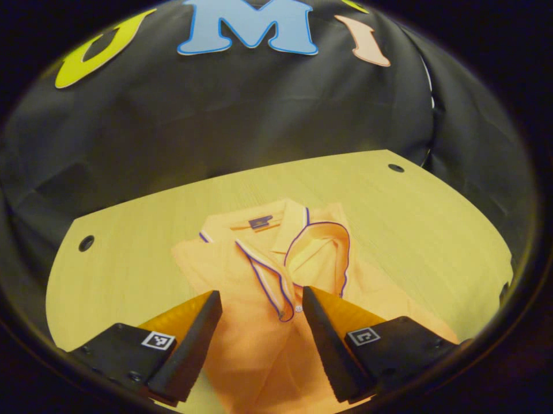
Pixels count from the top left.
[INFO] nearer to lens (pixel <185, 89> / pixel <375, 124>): pixel <185, 89>
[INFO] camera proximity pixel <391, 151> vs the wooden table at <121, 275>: the wooden table at <121, 275>
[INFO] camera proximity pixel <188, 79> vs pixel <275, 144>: pixel <188, 79>
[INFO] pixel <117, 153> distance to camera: 12.0 inches
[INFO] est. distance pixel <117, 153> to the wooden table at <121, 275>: 12.8 inches
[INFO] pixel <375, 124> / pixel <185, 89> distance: 24.1 inches
